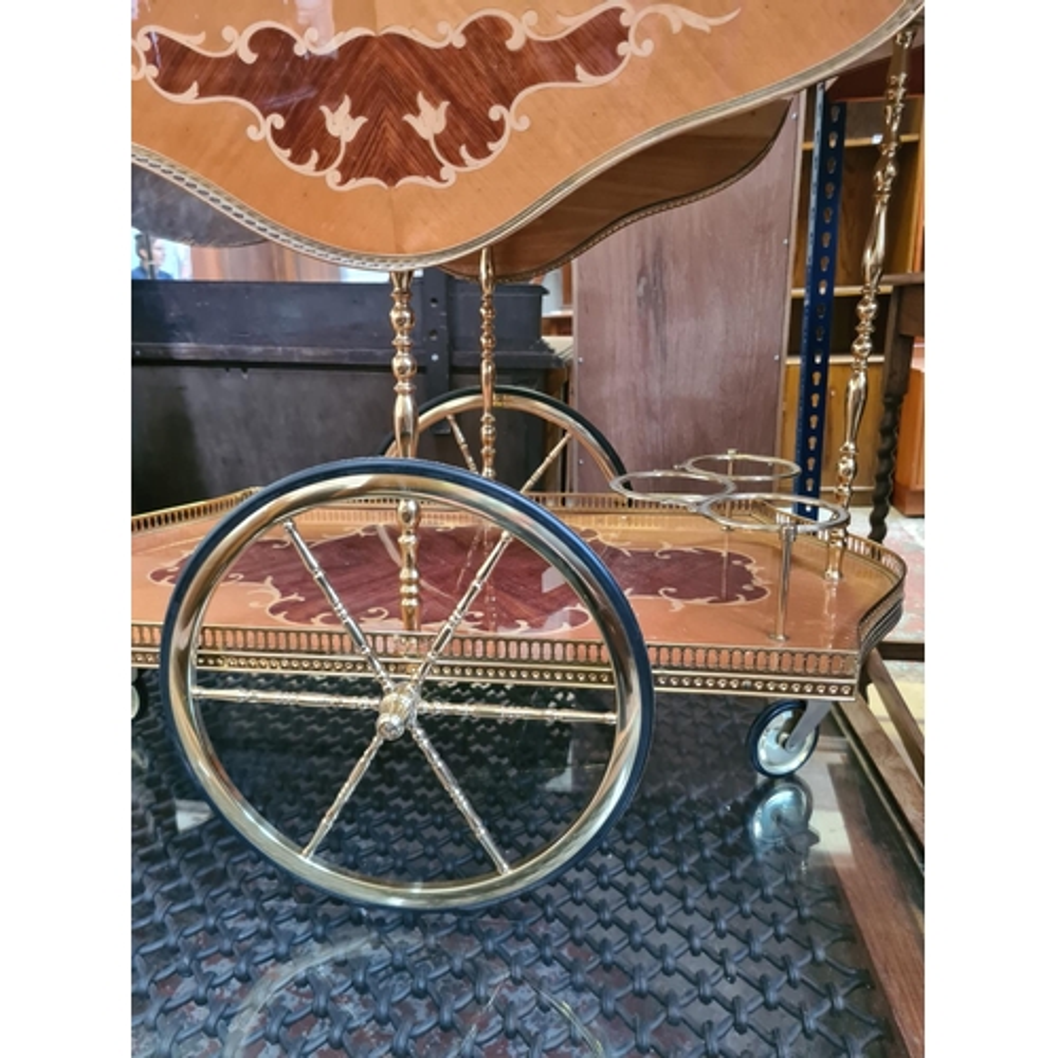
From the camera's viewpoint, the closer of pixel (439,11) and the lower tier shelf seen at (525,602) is pixel (439,11).
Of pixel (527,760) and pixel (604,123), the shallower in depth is pixel (604,123).
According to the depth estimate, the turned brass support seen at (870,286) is 796 mm from the camera.
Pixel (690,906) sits 712 mm from the camera.
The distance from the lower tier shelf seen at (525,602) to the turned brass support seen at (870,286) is 365 mm.
